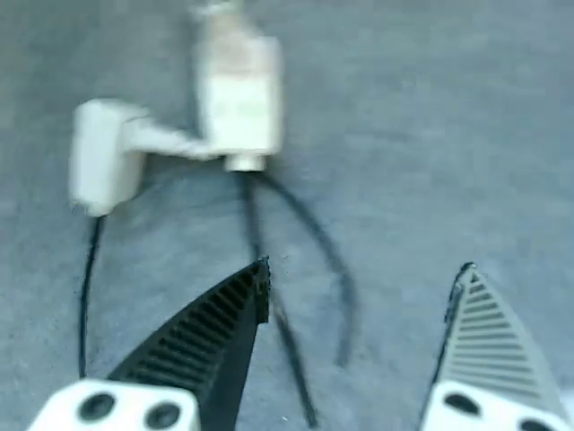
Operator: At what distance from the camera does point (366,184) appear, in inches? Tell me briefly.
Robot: The depth of point (366,184) is 7.6 inches.
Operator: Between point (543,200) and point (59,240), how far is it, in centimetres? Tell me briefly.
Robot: The straight-line distance between point (59,240) and point (543,200) is 25.4 centimetres.
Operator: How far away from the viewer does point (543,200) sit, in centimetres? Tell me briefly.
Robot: In this image, the depth of point (543,200) is roughly 17.8 centimetres.
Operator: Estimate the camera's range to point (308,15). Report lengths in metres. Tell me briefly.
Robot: Point (308,15) is at a depth of 0.190 metres.
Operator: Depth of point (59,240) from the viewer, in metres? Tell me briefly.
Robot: The camera is separated from point (59,240) by 0.240 metres.
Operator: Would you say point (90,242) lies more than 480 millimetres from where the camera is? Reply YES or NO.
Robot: NO
